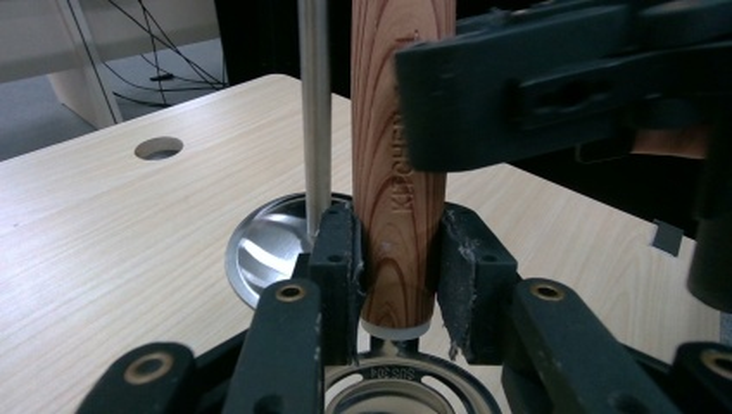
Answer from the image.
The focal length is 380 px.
Input: I want to know how far the spot at pixel (325, 19) is from the camera. Give it in centimeters. Format: JSON
Output: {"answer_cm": 20.1}
Input: Which one is farther, camera-wise: the spot at pixel (287, 242) or the spot at pixel (33, 95)? Format: JSON
Output: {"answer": "spot at pixel (33, 95)"}
Input: depth of the spot at pixel (432, 235)
Give it in centimeters. Format: JSON
Output: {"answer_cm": 9.3}
Input: So how far is the spot at pixel (263, 211) from the spot at pixel (432, 235) (centimeters)? Format: JSON
Output: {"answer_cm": 26.9}
Input: Which of the spot at pixel (701, 321) and the spot at pixel (306, 119) is at the greater distance from the camera? Format: JSON
Output: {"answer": "spot at pixel (701, 321)"}
Input: The spot at pixel (701, 321) and the spot at pixel (287, 242): distance (centimeters)? Format: JSON
Output: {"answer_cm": 33.7}
Input: What is the depth value of the spot at pixel (263, 211) (centimeters)? Format: JSON
Output: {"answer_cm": 33.9}
Input: Estimate the true distance between the spot at pixel (33, 95) and the spot at pixel (325, 19). Give it in centimeters. Format: JSON
Output: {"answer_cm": 225.2}
